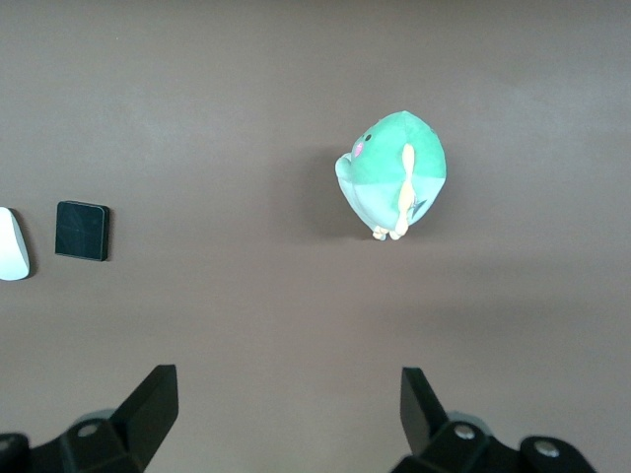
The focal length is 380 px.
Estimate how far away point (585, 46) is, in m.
0.532
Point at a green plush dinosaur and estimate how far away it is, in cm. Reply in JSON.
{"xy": [392, 171], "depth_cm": 38.9}
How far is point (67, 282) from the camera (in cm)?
59.9
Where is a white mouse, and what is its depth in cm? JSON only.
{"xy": [14, 256], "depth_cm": 57.6}
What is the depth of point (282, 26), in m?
0.535
